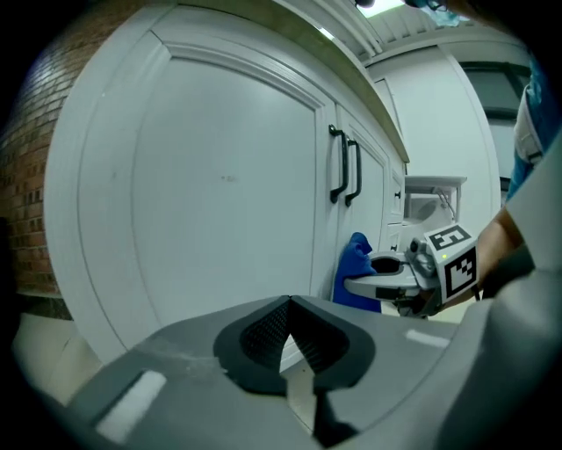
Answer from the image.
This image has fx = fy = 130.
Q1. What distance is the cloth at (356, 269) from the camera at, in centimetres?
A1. Estimated at 17.8 centimetres.

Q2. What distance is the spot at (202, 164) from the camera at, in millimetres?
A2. Around 92 millimetres.

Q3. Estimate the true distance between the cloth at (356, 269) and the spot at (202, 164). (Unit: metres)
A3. Estimated: 0.222 metres.

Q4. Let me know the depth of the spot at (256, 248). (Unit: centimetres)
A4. Roughly 13.1 centimetres from the viewpoint.

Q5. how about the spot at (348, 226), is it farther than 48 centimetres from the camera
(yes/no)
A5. No

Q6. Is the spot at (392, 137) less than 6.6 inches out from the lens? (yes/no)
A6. No

